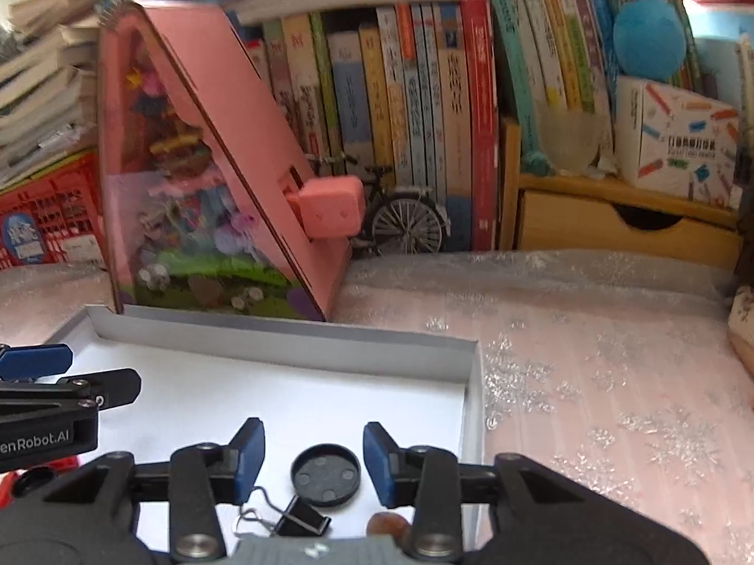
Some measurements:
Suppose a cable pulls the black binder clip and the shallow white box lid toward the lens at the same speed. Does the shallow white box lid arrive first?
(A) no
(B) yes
A
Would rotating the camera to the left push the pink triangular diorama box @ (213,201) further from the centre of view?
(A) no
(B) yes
A
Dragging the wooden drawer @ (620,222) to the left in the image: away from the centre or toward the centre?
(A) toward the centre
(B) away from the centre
A
